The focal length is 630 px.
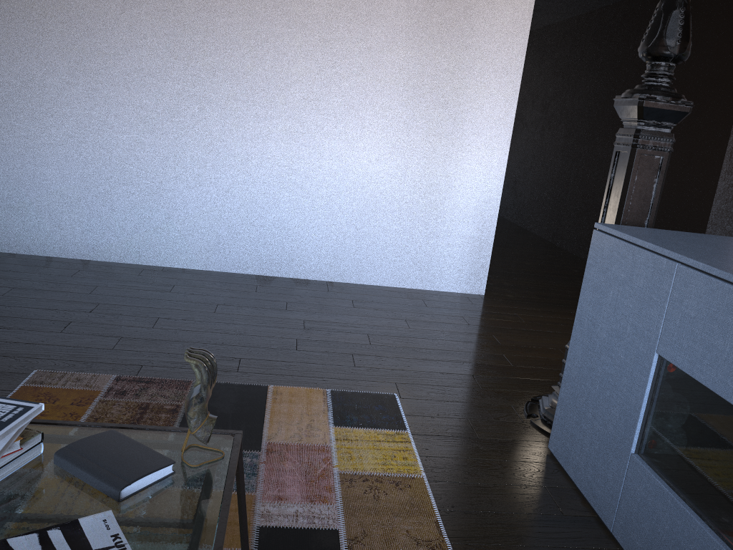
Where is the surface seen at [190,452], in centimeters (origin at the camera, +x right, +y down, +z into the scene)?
(-35, 34, 125)

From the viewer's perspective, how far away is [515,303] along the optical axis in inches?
168

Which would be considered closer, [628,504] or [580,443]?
[628,504]

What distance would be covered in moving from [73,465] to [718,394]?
1.36 metres

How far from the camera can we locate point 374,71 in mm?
3937

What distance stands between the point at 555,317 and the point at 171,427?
3.16 metres

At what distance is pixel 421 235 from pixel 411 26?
131 cm

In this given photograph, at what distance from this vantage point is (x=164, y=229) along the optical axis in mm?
4047

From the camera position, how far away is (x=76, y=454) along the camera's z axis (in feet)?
3.77

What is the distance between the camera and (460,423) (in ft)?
7.97

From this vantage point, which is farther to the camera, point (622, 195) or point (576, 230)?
point (576, 230)

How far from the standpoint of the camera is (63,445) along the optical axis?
48.1 inches

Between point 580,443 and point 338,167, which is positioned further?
point 338,167

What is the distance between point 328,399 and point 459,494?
0.70 m

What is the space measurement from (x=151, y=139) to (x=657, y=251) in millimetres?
3131

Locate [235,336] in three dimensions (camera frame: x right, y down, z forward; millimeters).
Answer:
(-630, 274, 3044)

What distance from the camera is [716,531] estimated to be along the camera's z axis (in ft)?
4.72

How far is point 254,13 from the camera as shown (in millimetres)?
3777

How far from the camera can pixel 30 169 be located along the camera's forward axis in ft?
12.7

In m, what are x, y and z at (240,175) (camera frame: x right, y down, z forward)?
(-0.79, -0.66, 4.01)

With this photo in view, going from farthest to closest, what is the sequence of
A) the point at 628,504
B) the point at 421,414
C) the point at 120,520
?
the point at 421,414 > the point at 628,504 > the point at 120,520

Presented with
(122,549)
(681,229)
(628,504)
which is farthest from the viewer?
(681,229)

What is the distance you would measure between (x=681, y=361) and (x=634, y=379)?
214 mm
